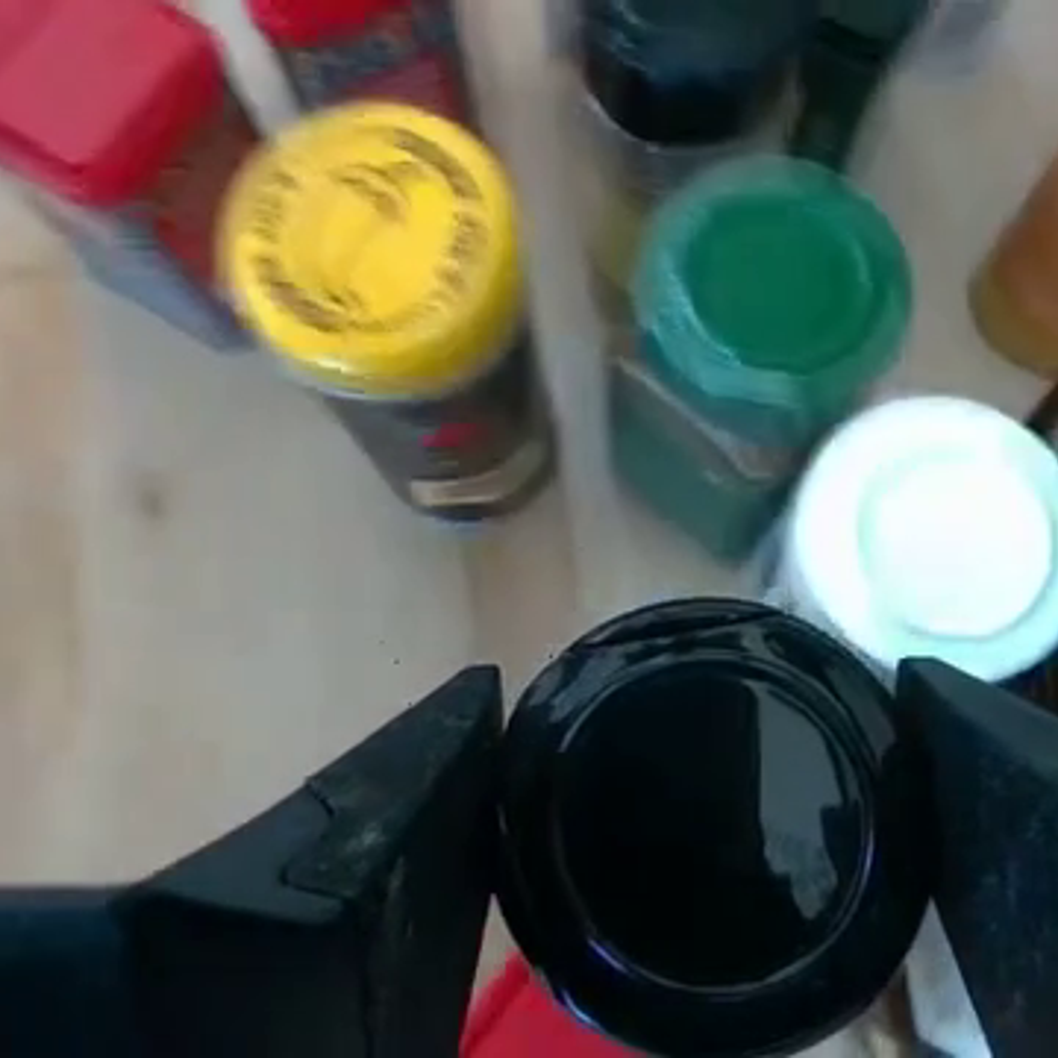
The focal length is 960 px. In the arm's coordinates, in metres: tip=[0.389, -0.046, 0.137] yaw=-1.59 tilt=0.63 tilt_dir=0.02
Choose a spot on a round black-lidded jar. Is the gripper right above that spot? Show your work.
Round black-lidded jar: at (692, 824)
Spot straight below the gripper: (694, 703)
Error right in the picture ≈ -0.002 m
Error up in the picture ≈ -0.013 m
Picture right, in the arm's axes = (cos(yaw), sin(yaw)) = (cos(-1.59), sin(-1.59)) = (-0.019, -1.000)
Picture up, in the arm's axes = (-sin(yaw), cos(yaw)) = (1.000, -0.019)
Move = error right × picture right + error up × picture up = -0.002 × (-0.019, -1.000) + (-0.013) × (1.000, -0.019) = (-0.013, 0.002) m
New position = tip + move = (0.389, -0.046) + (-0.013, 0.002) = (0.376, -0.044) m
Length of the move = √((-0.013)² + 0.002²) = 0.013 m
Lined up (within 0.02 m)? 0.013 < 0.02, so yes
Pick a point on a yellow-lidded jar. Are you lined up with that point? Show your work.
Yellow-lidded jar: at (371, 251)
Spot straight below the gripper: (694, 703)
Error right in the picture ≈ -0.049 m
Error up in the picture ≈ 0.076 m
Picture right, in the arm's axes = (cos(yaw), sin(yaw)) = (cos(-1.59), sin(-1.59)) = (-0.019, -1.000)
Picture up, in the arm's axes = (-sin(yaw), cos(yaw)) = (1.000, -0.019)
Move = error right × picture right + error up × picture up = -0.049 × (-0.019, -1.000) + 0.076 × (1.000, -0.019) = (0.077, 0.048) m
New position = tip + move = (0.389, -0.046) + (0.077, 0.048) = (0.466, 0.002) m
Length of the move = √(0.077² + 0.048²) = 0.091 m
Lined up (within 0.02 m)? 0.091 ≥ 0.02, so no
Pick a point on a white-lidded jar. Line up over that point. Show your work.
White-lidded jar: at (927, 542)
Spot straight below the gripper: (694, 703)
Error right in the picture ≈ 0.038 m
Error up in the picture ≈ 0.028 m
Picture right, in the arm's axes = (cos(yaw), sin(yaw)) = (cos(-1.59), sin(-1.59)) = (-0.019, -1.000)
Picture up, in the arm's axes = (-sin(yaw), cos(yaw)) = (1.000, -0.019)
Move = error right × picture right + error up × picture up = 0.038 × (-0.019, -1.000) + 0.028 × (1.000, -0.019) = (0.027, -0.039) m
New position = tip + move = (0.389, -0.046) + (0.027, -0.039) = (0.416, -0.085) m
Length of the move = √(0.027² + (-0.039)²) = 0.047 m
Lined up before moving (within 0.02 m)? 0.047 ≥ 0.02, so no
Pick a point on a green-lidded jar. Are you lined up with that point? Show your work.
Green-lidded jar: at (768, 295)
Spot straight below the gripper: (694, 703)
Error right in the picture ≈ 0.016 m
Error up in the picture ≈ 0.069 m
Picture right, in the arm's axes = (cos(yaw), sin(yaw)) = (cos(-1.59), sin(-1.59)) = (-0.019, -1.000)
Picture up, in the arm's axes = (-sin(yaw), cos(yaw)) = (1.000, -0.019)
Move = error right × picture right + error up × picture up = 0.016 × (-0.019, -1.000) + 0.069 × (1.000, -0.019) = (0.069, -0.017) m
New position = tip + move = (0.389, -0.046) + (0.069, -0.017) = (0.458, -0.063) m
Length of the move = √(0.069² + (-0.017)²) = 0.071 m
Lined up (within 0.02 m)? 0.071 ≥ 0.02, so no
